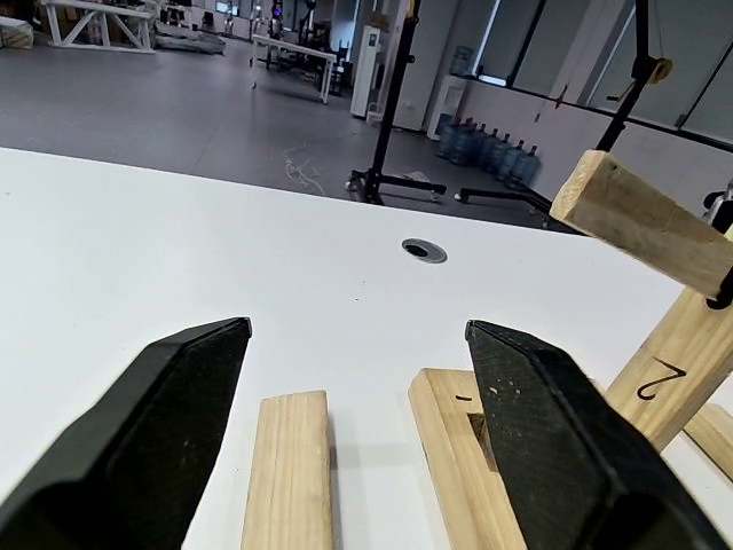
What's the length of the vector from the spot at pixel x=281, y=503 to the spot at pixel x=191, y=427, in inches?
Approximately 3.8 in.

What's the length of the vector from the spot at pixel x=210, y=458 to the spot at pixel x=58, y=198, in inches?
Approximately 15.4 in.

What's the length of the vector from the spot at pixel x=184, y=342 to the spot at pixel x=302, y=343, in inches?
Approximately 7.2 in.

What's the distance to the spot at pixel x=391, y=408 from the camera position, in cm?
Approximately 22.3 cm.

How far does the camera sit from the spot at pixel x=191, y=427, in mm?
Approximately 68 mm.

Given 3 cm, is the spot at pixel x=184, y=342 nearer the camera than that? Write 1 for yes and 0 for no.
0

